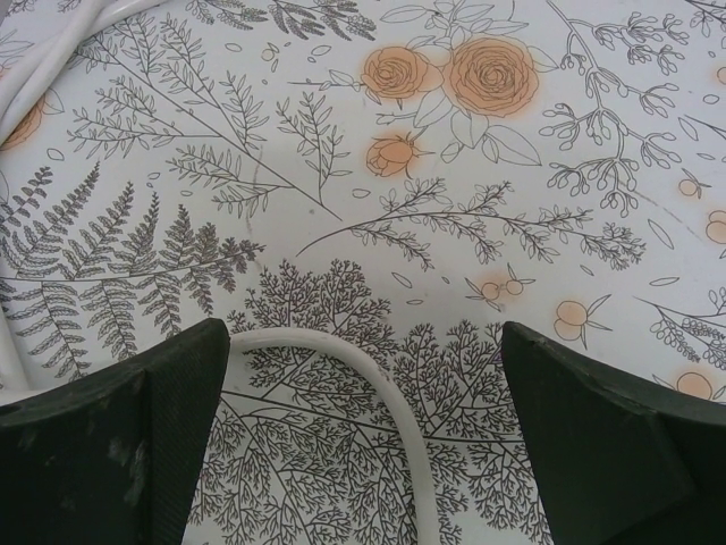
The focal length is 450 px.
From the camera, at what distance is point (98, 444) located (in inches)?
3.10

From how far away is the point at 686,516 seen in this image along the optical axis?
6.4 cm

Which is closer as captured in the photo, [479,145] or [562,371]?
[562,371]

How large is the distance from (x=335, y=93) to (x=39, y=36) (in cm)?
14.5

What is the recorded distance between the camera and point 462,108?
0.186 meters

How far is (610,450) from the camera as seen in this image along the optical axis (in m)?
0.081

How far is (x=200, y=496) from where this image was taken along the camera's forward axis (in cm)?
15.6

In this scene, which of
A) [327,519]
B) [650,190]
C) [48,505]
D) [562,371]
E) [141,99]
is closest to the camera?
[48,505]

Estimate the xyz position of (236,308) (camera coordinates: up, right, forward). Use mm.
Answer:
(-13, -47, 171)

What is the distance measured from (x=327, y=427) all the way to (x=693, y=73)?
207 millimetres

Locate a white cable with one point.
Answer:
[394, 393]

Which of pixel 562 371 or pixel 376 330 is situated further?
pixel 376 330

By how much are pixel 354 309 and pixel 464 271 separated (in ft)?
0.145

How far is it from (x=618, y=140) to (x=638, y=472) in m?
0.149

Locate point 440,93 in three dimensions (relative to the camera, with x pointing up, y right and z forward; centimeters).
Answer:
(7.6, 3.5, 18.8)

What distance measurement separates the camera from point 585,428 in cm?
9.0

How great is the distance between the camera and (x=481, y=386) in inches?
6.27

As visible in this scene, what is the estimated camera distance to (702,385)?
0.155 m
